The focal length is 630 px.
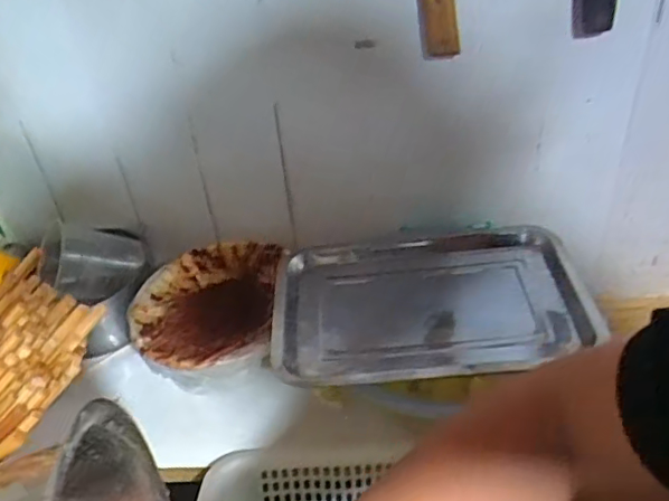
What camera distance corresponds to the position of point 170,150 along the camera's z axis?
2.429ft

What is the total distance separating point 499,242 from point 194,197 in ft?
1.242

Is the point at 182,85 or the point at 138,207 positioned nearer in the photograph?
the point at 182,85

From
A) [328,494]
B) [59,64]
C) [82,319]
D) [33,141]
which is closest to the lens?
[82,319]

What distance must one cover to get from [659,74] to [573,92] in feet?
0.275

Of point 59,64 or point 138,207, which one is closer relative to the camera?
point 59,64

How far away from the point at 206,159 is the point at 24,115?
212 millimetres

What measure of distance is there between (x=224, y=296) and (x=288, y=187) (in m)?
0.152

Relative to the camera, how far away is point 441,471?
1.118 feet

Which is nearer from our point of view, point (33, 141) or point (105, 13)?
point (105, 13)

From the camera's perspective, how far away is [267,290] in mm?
756

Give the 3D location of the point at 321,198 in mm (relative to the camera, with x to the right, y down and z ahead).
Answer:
(-16, -63, 765)

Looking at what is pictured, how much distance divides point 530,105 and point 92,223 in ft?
1.851

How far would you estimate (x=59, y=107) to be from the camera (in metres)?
0.710

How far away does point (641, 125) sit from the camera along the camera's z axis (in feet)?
2.251

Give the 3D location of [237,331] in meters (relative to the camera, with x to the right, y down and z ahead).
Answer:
(-0.111, 0.093, 0.719)

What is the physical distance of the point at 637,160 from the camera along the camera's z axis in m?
0.715

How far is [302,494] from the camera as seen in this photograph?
61.4 cm

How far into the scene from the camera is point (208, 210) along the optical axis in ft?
2.656

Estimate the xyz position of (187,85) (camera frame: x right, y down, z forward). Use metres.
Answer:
(-0.159, -0.179, 0.681)

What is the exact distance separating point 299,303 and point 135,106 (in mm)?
289

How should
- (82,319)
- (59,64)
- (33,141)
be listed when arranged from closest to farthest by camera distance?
(82,319) < (59,64) < (33,141)

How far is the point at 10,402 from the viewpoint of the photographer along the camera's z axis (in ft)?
0.946
